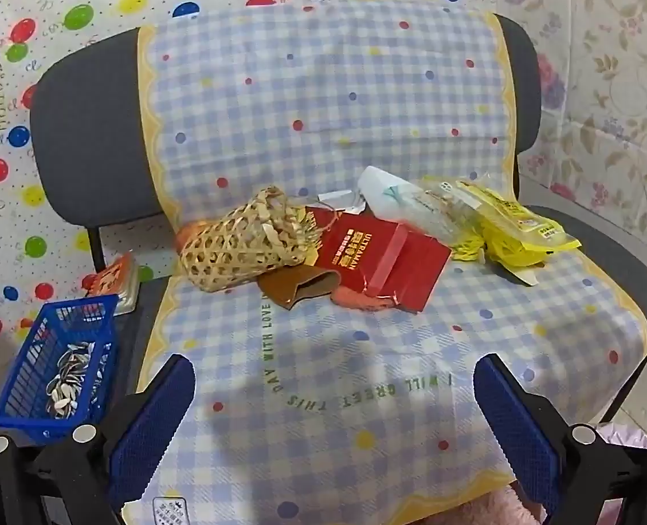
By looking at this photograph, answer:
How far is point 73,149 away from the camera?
1.266ft

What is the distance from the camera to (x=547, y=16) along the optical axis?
0.525m

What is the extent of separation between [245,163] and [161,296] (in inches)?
8.23

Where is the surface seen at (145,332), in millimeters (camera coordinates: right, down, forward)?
(-206, 81, 367)

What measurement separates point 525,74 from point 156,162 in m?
0.614

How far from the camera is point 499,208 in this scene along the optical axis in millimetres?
369

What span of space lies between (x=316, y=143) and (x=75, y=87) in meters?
0.367

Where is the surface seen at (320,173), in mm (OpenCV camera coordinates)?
(-4, -127, 492)

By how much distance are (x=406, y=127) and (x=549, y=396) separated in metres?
0.406

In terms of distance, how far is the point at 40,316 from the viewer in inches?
11.52

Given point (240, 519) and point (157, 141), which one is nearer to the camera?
point (240, 519)

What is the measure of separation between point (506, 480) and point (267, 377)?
25.7 cm

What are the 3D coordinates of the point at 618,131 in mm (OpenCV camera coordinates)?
(600, -267, 495)

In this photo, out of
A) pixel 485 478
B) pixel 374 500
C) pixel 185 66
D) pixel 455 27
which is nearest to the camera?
pixel 374 500

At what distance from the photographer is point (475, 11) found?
1.491ft

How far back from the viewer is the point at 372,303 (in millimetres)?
341

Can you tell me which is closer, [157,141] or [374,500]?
[374,500]

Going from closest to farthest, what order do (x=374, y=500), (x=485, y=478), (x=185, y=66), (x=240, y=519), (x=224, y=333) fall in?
(x=240, y=519) → (x=374, y=500) → (x=485, y=478) → (x=224, y=333) → (x=185, y=66)

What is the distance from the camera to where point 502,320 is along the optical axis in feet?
1.077

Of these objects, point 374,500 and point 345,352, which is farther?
point 345,352

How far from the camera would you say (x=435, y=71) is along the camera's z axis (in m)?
0.466

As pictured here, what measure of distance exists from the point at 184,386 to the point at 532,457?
3.90 inches

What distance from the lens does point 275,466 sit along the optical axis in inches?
8.97
